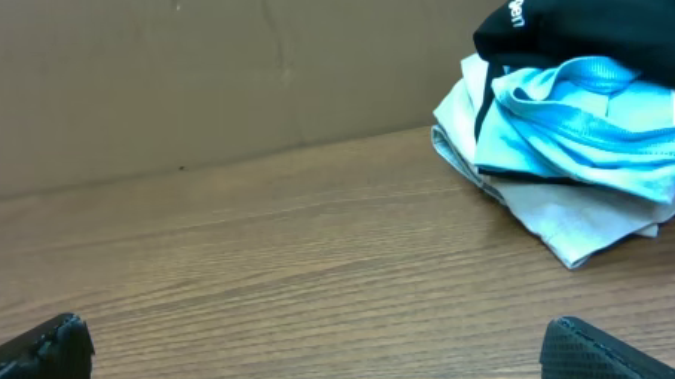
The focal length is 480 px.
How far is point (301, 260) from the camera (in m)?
0.430
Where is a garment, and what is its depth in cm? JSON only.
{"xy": [671, 8], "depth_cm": 30.2}
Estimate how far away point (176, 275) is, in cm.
45.5
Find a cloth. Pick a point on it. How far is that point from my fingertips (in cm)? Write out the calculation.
Where the fingertips would meet: pixel (314, 341), depth: about 9.5 cm
Cloth: pixel (592, 127), depth: about 32.1 cm
Ahead = object depth - fingertip depth = 32.1 - 9.5 = 22.6 cm
Right of the fingertips: about 18.5 cm
Down from the fingertips: about -6.0 cm
Total distance = sqrt(ahead^2 + right^2 + down^2) = sqrt(22.6^2 + 18.5^2 + (-6.0)^2) = 29.8 cm
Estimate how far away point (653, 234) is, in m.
0.346
